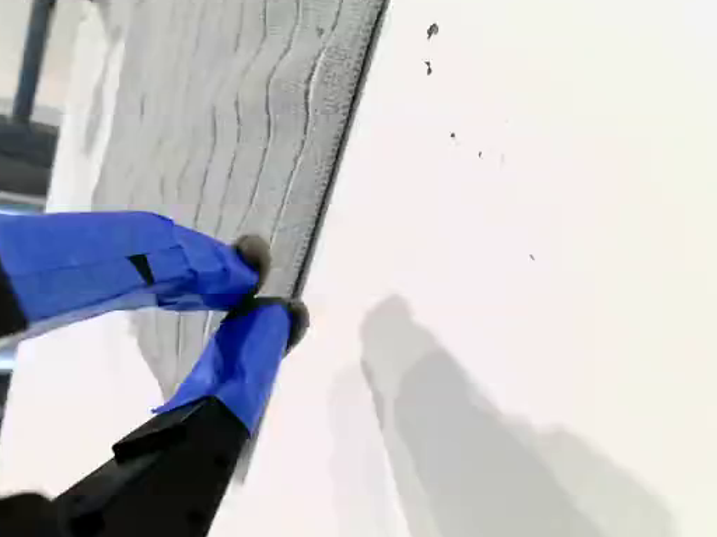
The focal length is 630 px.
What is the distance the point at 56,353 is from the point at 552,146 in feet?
1.79

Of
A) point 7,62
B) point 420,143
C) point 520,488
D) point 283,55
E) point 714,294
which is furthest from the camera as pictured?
point 7,62

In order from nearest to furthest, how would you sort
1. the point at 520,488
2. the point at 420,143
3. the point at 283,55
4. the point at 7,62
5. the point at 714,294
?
the point at 714,294, the point at 520,488, the point at 420,143, the point at 283,55, the point at 7,62

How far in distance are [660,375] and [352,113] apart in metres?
0.11

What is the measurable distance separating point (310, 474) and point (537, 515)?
77 mm

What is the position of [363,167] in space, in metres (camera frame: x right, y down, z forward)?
(0.001, -0.027, 0.167)

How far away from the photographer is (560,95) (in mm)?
116

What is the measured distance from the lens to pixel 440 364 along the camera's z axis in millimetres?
135

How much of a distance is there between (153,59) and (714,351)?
14.40 inches

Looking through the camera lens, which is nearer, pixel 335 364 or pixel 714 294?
pixel 714 294

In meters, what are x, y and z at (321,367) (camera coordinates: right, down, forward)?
(-0.010, 0.027, 0.174)

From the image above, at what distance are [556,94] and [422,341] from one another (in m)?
0.06

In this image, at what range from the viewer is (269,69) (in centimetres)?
21.7

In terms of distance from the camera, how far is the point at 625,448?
0.10m

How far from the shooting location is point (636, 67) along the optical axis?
104mm

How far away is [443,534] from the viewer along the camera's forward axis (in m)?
0.13

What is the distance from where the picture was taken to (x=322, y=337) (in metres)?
0.17

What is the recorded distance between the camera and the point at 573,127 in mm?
113

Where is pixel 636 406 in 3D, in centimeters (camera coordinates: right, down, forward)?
(4.2, 2.1, 9.8)

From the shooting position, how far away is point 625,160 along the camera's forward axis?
0.10 metres

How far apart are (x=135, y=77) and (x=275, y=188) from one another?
0.886ft

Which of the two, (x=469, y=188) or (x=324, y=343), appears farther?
(x=324, y=343)

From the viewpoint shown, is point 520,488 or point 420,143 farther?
point 420,143
